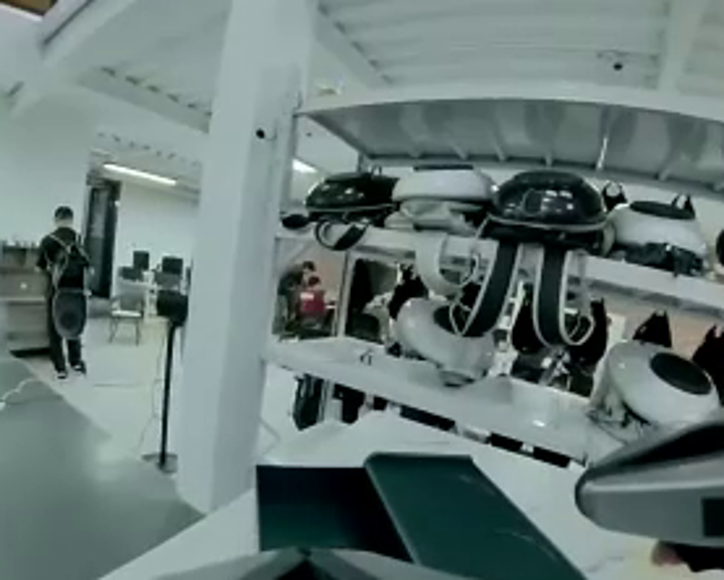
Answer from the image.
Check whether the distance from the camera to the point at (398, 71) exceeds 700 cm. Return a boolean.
False
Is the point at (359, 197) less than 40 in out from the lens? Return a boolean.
False
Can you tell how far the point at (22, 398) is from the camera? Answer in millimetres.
It's 1985 mm away.
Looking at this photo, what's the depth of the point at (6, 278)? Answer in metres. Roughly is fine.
3.21 m.
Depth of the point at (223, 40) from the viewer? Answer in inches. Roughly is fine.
Looks like 98 in.
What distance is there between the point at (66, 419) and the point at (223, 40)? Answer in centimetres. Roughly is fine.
Estimated: 274 cm.
